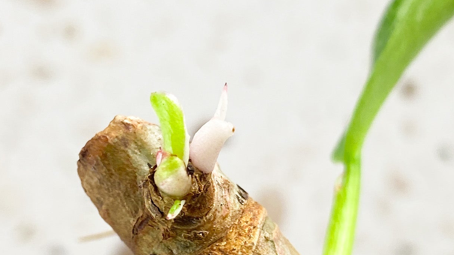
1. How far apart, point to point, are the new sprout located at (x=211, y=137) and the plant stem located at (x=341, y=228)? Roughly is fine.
It comes to 68 millimetres.
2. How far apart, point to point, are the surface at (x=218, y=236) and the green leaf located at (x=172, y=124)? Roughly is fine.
It comes to 26 millimetres.
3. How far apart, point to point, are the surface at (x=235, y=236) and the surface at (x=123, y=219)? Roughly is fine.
It comes to 17 millimetres.
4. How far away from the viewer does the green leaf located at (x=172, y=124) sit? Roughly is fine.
It's roughly 137 millimetres from the lens.
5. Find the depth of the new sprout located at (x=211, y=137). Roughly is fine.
Looks like 141 millimetres.
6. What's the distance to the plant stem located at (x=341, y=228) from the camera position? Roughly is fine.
Roughly 203 millimetres from the viewpoint.
